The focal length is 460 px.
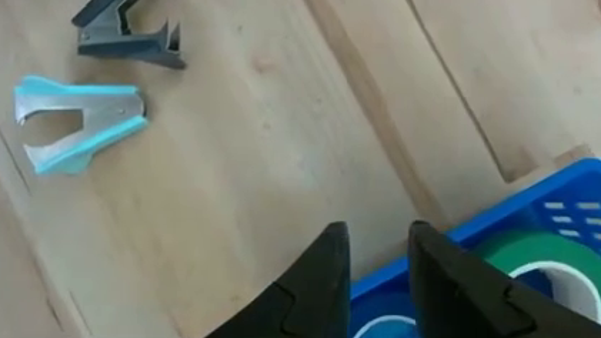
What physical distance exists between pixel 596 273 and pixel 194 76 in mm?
198

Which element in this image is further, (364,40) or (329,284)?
(364,40)

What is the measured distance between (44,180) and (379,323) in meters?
0.18

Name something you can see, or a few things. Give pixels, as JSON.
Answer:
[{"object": "green tape", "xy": [556, 277]}]

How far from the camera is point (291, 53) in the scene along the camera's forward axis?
8.99 inches

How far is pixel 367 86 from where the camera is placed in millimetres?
224

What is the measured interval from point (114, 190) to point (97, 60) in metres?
0.07

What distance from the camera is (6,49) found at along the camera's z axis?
0.812ft

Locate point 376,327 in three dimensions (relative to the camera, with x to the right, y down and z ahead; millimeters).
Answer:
(37, 77, 222)

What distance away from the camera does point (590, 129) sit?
0.21 m

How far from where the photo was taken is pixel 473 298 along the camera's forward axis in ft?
0.22

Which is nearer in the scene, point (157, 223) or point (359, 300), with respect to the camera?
point (359, 300)

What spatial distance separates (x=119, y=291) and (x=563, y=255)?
8.12 inches

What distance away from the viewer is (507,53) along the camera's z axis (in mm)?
214

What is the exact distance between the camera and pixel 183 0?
0.771 ft

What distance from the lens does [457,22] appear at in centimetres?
21.7

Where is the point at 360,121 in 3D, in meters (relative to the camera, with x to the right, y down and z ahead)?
(0.030, -0.023, 0.224)

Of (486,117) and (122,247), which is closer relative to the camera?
(486,117)
